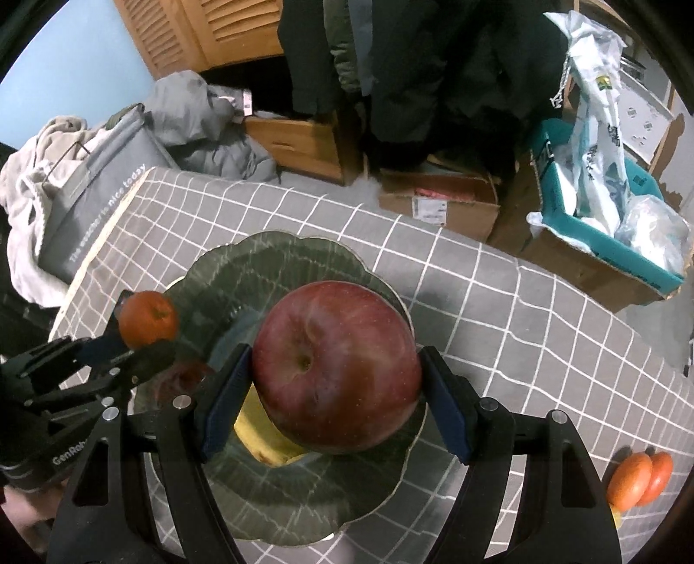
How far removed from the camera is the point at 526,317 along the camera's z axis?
0.561 feet

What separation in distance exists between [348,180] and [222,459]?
73.7 centimetres

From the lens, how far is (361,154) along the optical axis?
0.720m

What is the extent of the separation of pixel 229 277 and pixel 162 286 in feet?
0.379

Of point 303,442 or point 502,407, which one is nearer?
point 502,407

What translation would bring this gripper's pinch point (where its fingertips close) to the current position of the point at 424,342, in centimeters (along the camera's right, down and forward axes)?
(6.7, 1.1, 6.5)

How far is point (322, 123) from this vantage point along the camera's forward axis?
1.919 ft

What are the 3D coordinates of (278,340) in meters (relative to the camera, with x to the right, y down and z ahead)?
(-0.022, 0.023, 0.097)

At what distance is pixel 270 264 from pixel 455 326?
0.559 ft

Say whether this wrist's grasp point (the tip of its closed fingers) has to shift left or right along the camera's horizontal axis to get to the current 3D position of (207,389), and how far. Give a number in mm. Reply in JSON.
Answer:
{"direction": "left", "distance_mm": 44}

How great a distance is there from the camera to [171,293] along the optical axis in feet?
0.716

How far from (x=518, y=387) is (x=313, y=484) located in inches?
6.71

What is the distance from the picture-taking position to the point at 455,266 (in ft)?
0.674

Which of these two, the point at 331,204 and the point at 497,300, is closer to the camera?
the point at 497,300

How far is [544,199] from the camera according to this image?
0.287 m

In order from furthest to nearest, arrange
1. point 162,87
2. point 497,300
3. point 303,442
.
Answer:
point 162,87 → point 497,300 → point 303,442

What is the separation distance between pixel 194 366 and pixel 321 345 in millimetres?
150

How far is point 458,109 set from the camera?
1.210 ft

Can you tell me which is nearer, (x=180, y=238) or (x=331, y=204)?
(x=331, y=204)

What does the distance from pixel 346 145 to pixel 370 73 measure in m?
0.338

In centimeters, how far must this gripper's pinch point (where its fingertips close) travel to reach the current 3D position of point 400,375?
4.8

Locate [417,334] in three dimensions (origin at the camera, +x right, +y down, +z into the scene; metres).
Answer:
(0.064, 0.042, 0.198)

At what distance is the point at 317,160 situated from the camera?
70.4cm

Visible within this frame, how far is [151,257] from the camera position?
30.1 centimetres

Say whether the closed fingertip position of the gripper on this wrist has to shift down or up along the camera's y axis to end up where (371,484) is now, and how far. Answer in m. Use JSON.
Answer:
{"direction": "down", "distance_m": 0.108}

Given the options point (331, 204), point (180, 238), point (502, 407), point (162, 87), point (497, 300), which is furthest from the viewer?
point (162, 87)

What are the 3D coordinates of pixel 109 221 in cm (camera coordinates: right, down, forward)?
(-39.8, -10.4, 33.7)
